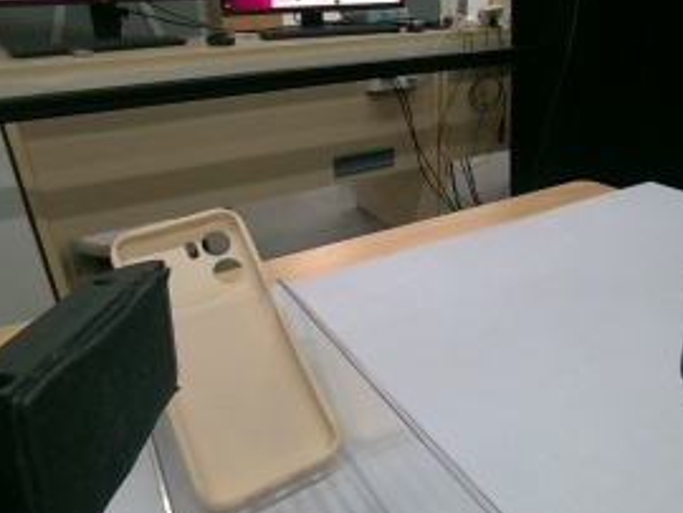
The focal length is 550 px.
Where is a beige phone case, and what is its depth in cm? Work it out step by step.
Location: (249, 410)
Opposite edges: (177, 221), (276, 486)
Span in the image = √((276 − 177)² + (486 − 221)²) = 283 px
Real span ≈ 16.9 cm
Depth = focal length × real span / span in the image = 550 × 16.9 / 283 = 32.8 cm
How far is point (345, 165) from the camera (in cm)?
168.0
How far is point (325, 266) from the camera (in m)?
0.569
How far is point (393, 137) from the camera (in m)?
1.718
